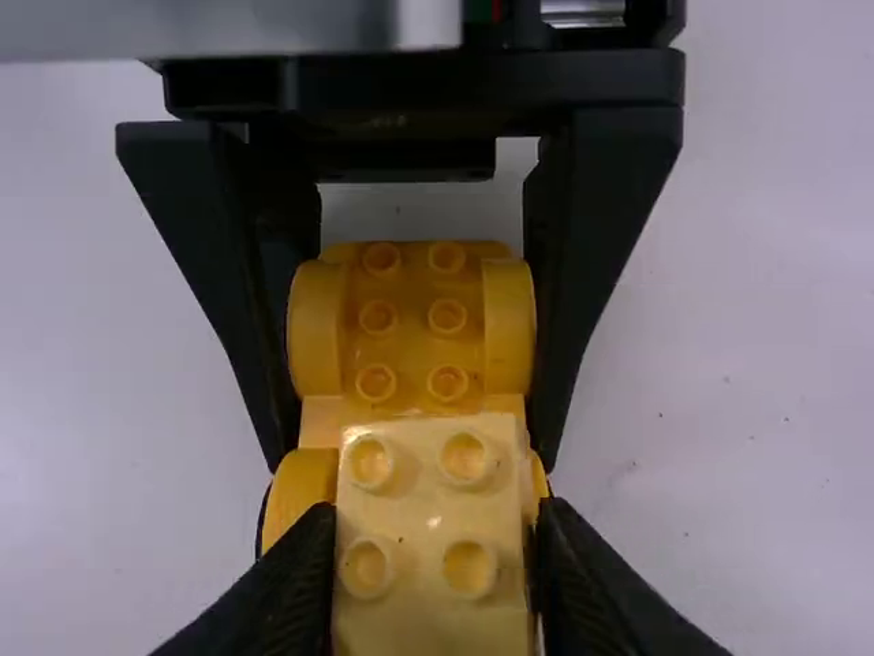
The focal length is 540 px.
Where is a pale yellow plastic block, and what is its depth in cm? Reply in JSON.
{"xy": [434, 492], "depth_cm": 8.8}
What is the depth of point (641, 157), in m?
0.090
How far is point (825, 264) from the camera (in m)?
0.162
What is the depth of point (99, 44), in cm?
5.6
